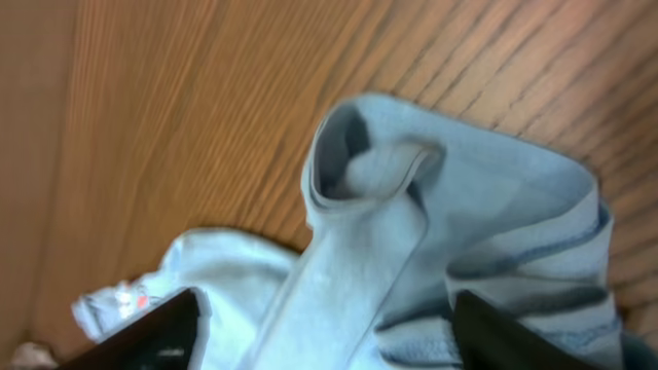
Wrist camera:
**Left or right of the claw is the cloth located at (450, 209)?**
Right, no doubt.

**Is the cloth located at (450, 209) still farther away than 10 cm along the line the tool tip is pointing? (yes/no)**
No.

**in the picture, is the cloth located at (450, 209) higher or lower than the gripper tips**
In the picture, the cloth located at (450, 209) appears higher than the gripper tips.

